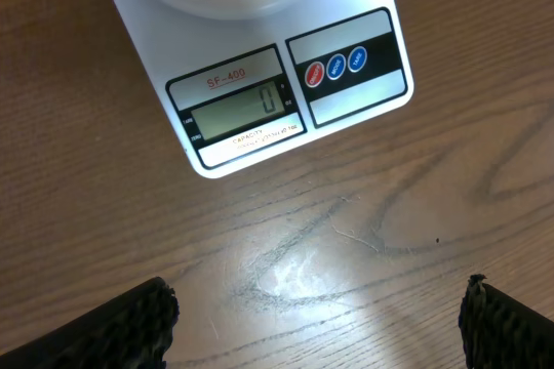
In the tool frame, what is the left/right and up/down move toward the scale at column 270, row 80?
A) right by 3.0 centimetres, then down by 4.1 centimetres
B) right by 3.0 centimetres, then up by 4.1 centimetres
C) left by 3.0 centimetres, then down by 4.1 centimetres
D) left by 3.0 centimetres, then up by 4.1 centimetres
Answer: D
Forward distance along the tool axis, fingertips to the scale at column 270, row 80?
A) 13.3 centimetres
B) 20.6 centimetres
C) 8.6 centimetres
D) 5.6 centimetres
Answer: A
